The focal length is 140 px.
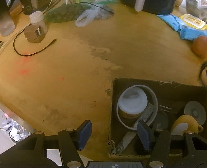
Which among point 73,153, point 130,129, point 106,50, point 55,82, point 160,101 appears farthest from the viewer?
point 106,50

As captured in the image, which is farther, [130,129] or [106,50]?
[106,50]

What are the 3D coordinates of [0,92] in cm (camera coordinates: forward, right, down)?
(30.9, -28.9, 1.9)

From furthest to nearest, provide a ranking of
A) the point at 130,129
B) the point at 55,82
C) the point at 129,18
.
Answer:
1. the point at 129,18
2. the point at 55,82
3. the point at 130,129

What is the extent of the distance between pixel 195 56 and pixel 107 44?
299mm

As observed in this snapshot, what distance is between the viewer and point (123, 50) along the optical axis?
387 millimetres

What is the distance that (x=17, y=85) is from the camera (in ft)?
1.056

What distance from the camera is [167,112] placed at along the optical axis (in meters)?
0.270

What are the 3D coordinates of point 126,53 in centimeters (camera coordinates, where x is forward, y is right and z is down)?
(38.0, 6.3, -8.5)

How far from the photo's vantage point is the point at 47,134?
0.842ft

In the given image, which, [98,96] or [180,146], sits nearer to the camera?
[180,146]

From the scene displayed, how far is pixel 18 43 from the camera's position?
1.355ft

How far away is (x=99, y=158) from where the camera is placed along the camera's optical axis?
0.235m

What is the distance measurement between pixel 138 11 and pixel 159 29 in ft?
0.366

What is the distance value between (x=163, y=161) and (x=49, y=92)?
0.981 ft

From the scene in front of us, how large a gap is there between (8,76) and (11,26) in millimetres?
266

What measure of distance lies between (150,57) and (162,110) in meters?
0.169

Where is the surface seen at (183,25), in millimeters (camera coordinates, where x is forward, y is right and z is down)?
(441, 303, -232)

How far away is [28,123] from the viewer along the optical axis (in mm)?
268

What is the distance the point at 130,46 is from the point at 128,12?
226 millimetres

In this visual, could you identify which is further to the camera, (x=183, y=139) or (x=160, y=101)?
(x=160, y=101)

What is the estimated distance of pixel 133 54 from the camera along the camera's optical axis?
0.381 metres

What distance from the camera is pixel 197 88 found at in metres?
0.241
